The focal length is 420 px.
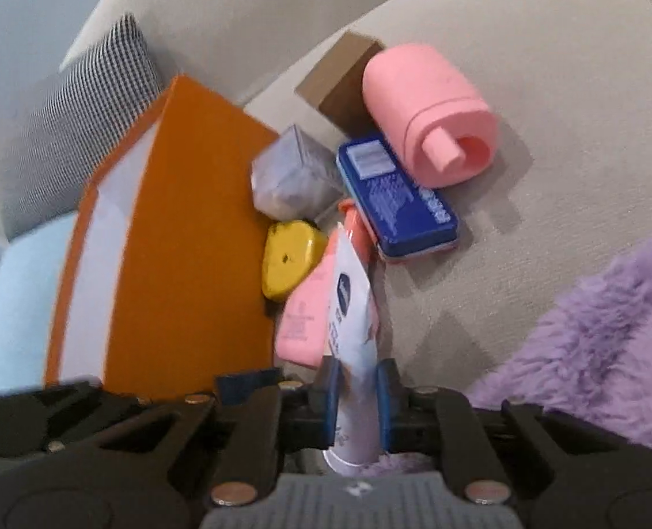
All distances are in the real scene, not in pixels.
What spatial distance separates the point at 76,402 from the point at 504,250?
21.0 centimetres

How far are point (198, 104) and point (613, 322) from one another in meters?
0.28

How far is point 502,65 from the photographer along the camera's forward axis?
0.24 meters

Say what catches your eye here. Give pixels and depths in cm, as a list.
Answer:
- white printed tube (352,317): 12.7 cm
- beige sofa (600,110): 18.3 cm
- pale blue cushion (24,305): 57.0 cm

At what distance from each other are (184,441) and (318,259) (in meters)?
0.19

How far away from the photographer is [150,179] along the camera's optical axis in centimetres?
24.4

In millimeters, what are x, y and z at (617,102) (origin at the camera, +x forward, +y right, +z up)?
(177, 150, 88)

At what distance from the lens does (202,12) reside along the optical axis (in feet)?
1.52

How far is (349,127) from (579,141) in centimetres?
13.9

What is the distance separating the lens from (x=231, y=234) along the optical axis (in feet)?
0.92

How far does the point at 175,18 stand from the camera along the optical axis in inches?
18.70

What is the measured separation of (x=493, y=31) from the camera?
26.0cm

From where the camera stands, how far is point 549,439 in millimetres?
67

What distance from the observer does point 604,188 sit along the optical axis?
0.17 metres

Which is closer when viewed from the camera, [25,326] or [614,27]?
[614,27]

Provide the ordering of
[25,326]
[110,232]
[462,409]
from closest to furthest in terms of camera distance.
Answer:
[462,409], [110,232], [25,326]

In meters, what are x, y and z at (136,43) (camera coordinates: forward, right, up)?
(0.464, -0.247, 0.283)

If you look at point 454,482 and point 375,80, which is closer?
point 454,482
